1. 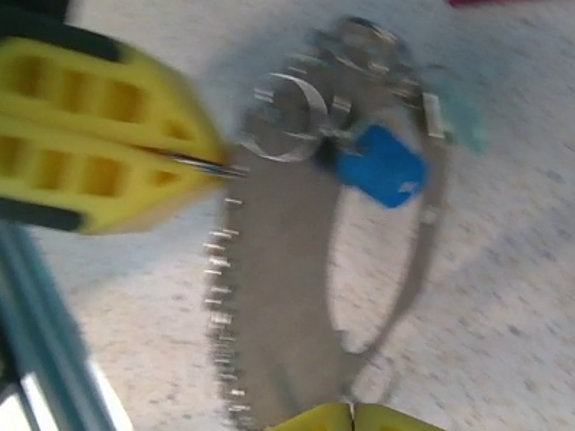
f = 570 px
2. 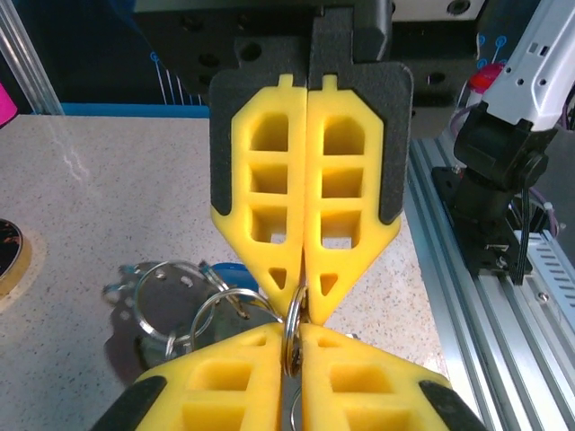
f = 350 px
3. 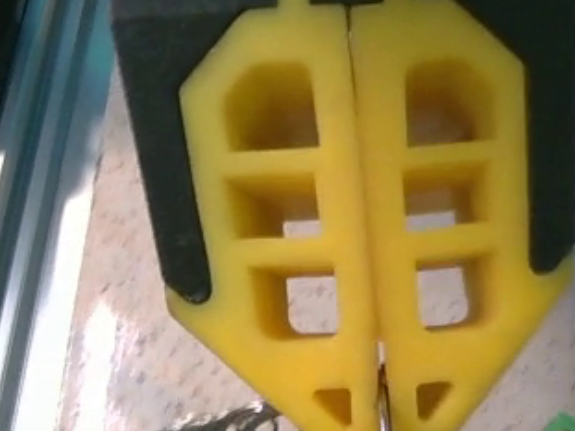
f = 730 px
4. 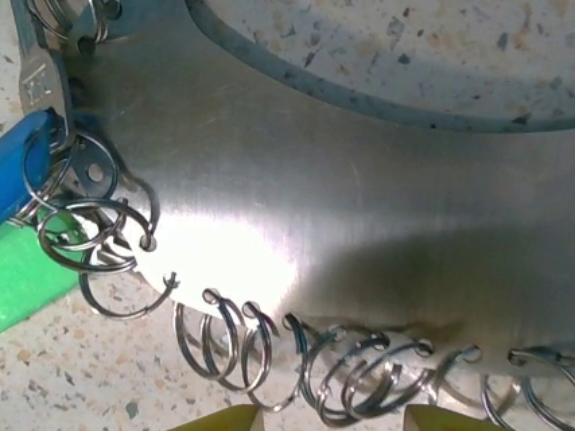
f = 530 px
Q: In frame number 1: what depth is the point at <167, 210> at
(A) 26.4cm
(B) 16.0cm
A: (B) 16.0cm
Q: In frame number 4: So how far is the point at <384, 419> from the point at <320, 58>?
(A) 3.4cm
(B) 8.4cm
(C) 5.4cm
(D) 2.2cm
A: (B) 8.4cm
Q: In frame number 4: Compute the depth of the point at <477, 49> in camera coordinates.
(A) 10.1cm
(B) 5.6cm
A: (A) 10.1cm
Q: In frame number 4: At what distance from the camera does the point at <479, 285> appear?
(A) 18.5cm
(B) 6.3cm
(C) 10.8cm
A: (C) 10.8cm
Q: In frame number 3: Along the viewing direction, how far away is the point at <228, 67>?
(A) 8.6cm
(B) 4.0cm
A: (A) 8.6cm
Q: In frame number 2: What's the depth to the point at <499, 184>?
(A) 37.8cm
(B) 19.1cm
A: (A) 37.8cm
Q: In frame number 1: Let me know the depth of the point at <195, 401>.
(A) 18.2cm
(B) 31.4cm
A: (B) 31.4cm
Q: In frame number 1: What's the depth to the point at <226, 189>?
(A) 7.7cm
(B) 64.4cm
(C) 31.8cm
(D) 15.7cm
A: (D) 15.7cm
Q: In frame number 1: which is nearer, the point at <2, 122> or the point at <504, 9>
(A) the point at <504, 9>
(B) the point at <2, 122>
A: (B) the point at <2, 122>
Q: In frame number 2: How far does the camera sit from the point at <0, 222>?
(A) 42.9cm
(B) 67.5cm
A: (A) 42.9cm
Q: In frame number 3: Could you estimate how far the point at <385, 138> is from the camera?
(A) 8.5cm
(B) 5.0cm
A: (A) 8.5cm
